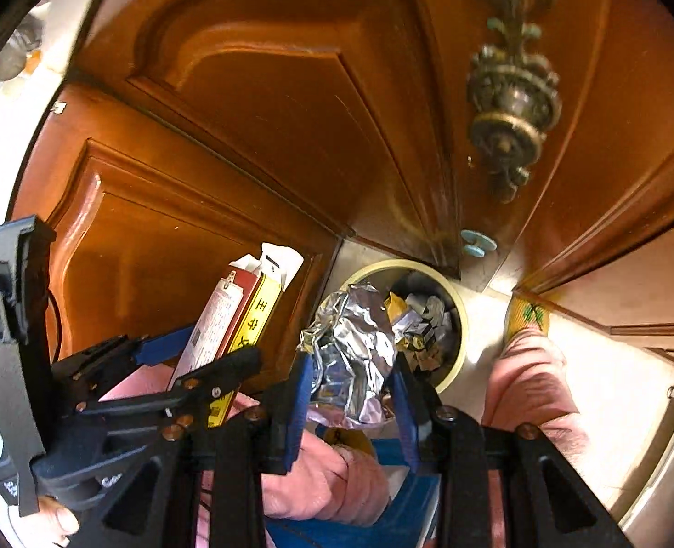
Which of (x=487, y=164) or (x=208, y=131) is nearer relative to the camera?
(x=487, y=164)

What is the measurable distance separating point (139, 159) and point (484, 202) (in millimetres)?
340

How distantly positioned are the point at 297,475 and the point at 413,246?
373mm

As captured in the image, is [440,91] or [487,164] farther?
[487,164]

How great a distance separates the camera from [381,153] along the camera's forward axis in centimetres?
17.9

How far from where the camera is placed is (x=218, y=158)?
337 mm

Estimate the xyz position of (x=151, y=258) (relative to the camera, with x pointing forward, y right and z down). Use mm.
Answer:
(301, -235, -22)

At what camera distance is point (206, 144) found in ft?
0.996

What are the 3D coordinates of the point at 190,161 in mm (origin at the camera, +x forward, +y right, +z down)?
(303, -187, -144)

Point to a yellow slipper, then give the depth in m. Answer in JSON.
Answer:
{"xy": [527, 314], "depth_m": 0.492}

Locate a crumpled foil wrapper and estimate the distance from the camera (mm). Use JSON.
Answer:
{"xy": [353, 337], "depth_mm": 118}

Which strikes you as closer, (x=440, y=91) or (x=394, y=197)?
(x=440, y=91)

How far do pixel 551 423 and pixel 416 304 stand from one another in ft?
1.320

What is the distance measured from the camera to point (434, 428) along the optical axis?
0.236ft

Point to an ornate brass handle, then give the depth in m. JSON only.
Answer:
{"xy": [508, 107], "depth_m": 0.070}

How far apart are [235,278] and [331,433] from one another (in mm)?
448

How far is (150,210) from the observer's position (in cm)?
27.9

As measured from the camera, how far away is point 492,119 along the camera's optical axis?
2.52 inches

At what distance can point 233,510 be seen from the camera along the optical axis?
0.039 m

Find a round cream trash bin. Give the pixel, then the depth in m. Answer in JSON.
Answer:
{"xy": [458, 301], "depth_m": 0.396}

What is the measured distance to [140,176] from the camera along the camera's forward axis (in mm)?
251
